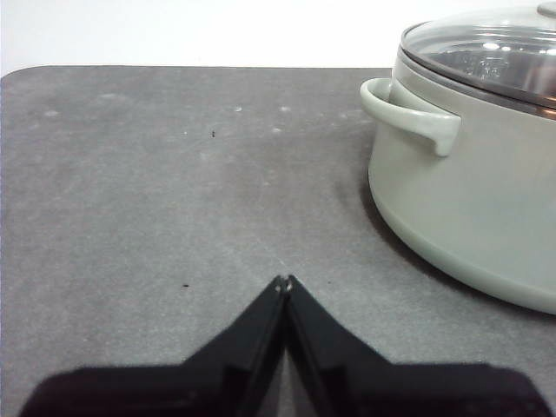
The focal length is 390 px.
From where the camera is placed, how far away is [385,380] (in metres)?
0.054

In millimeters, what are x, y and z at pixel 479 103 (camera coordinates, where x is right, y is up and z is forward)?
(102, 55, 207)

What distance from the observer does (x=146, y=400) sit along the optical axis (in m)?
0.052

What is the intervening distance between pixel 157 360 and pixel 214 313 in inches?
1.71

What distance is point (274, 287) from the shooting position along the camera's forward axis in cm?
12.0

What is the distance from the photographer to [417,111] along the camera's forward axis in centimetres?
22.1

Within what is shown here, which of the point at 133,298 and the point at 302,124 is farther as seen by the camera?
the point at 302,124

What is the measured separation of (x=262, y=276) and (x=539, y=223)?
0.171m

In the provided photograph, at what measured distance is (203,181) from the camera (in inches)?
15.15

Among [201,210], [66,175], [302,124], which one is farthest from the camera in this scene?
[302,124]

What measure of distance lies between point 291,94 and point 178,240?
357 millimetres

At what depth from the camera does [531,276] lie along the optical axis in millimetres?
224

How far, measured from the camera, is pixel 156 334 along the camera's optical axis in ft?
0.787

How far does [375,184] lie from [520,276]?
4.74 inches

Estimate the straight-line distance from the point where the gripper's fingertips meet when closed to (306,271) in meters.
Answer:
0.157

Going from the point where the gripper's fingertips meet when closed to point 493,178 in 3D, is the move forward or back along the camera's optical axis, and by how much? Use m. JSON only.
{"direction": "forward", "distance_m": 0.080}

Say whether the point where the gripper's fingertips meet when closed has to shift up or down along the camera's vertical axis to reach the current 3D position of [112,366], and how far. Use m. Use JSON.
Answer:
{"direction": "down", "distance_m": 0.061}

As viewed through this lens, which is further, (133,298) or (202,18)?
(202,18)

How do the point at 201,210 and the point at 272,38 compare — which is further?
the point at 272,38

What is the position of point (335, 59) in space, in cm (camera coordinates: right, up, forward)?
(9.3, 27.0, 71.4)

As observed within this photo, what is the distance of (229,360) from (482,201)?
19.1 centimetres

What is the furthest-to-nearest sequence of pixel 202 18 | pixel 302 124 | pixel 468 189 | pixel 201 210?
pixel 202 18 > pixel 302 124 > pixel 201 210 > pixel 468 189

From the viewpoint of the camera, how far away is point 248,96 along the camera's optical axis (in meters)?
0.579

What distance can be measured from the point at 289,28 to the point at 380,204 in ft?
1.590

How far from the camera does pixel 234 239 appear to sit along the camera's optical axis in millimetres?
314

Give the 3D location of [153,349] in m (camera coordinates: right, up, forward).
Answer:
(-0.077, -0.082, 0.232)

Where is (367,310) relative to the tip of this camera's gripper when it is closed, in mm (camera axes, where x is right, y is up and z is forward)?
(55, -40, 127)
